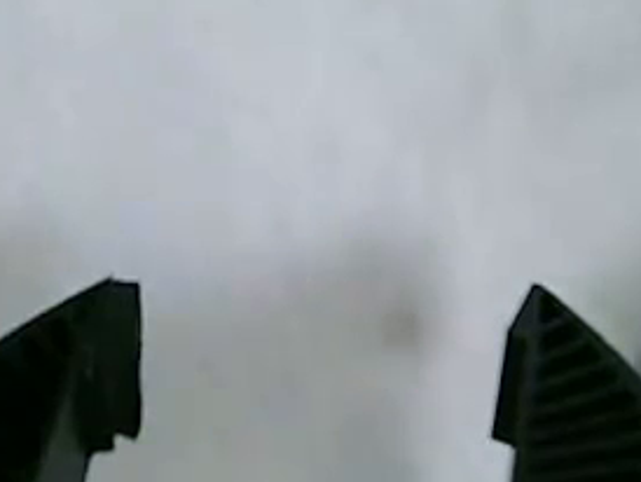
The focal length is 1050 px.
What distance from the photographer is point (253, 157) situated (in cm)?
15.0

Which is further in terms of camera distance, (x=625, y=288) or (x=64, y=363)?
(x=625, y=288)

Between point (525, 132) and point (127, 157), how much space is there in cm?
5.6

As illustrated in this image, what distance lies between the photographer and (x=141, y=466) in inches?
5.69

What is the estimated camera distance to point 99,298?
0.405ft

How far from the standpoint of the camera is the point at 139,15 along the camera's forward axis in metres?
0.154

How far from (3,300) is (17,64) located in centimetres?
3.5

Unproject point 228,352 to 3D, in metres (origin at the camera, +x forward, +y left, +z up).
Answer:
(0.146, 0.013, -0.015)

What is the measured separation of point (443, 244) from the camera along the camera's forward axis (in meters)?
0.148

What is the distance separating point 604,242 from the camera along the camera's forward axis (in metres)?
0.148

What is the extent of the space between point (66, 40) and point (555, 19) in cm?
7.1

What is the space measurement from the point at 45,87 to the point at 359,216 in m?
0.050

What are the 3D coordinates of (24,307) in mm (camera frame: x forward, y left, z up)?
(148, 42, -10)

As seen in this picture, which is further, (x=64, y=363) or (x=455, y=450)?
(x=455, y=450)

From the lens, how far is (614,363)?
4.57 inches

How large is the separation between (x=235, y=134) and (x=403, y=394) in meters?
0.043

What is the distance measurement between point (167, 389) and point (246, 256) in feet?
0.070

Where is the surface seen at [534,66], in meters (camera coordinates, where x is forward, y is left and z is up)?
(0.151, -0.030, 0.025)

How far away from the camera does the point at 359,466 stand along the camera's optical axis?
14.4 cm

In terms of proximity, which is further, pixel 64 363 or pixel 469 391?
pixel 469 391

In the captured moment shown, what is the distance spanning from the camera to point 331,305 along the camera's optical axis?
147mm
